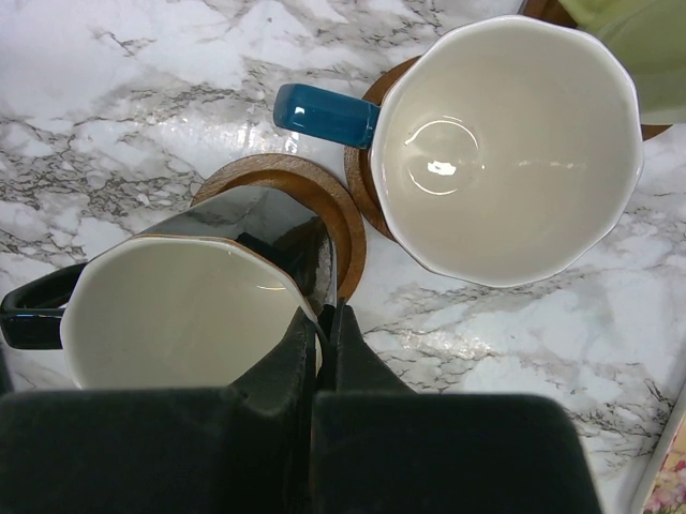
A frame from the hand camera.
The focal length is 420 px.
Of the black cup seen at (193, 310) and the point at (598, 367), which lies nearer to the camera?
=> The black cup seen at (193, 310)
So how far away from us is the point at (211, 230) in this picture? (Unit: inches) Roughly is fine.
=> Approx. 5 inches
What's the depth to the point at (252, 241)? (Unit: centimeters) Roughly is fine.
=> Approx. 12 centimeters
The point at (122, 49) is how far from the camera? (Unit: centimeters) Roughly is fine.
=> Approx. 24 centimeters
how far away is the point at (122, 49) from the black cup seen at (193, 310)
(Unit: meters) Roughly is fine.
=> Approx. 0.17 meters
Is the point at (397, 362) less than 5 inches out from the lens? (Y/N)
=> N
